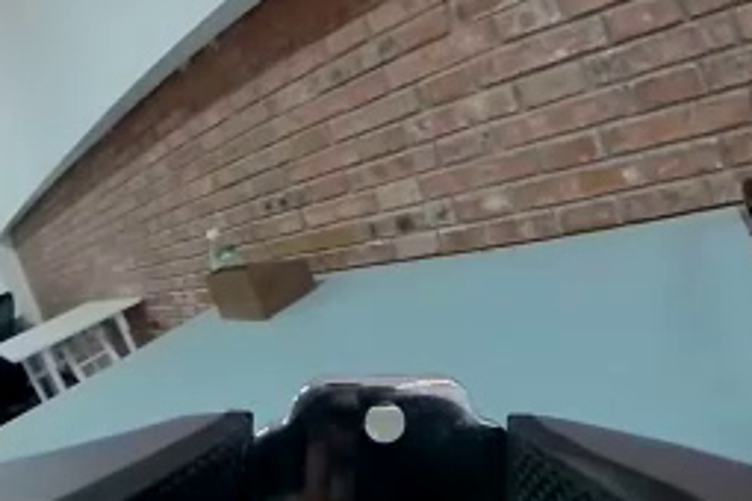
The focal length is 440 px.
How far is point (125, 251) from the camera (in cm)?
180.6
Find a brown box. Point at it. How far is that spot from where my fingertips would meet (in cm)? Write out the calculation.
Where the fingertips would meet: pixel (348, 414), depth ~ 10.7 cm
Brown box: pixel (249, 293), depth ~ 88.6 cm
Ahead = object depth - fingertip depth = 88.6 - 10.7 = 77.9 cm
Right of the fingertips ~ -25.3 cm
Down from the fingertips ~ 12.9 cm
Total distance = sqrt(ahead**2 + right**2 + down**2) = sqrt(77.9**2 + (-25.3)**2 + 12.9**2) = 82.9 cm
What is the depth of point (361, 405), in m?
0.088
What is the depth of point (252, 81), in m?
1.070
